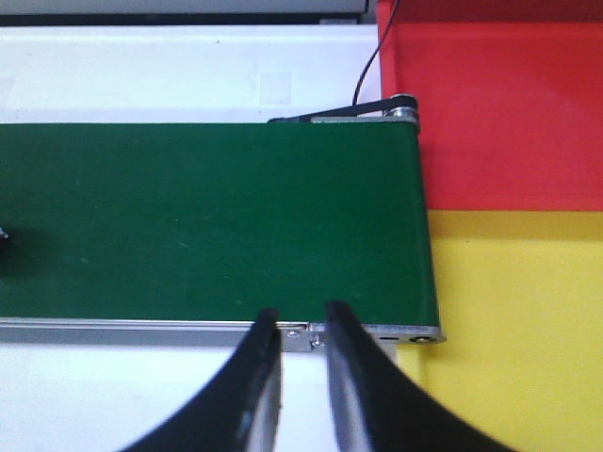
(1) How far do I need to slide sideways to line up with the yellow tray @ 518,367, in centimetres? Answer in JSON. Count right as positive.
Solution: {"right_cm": 14.7}
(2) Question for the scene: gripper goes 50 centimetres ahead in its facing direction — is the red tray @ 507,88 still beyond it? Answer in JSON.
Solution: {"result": false}
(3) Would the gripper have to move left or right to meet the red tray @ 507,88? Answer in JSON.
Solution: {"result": "right"}
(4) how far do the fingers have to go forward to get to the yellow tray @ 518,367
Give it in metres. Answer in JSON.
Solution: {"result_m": 0.167}
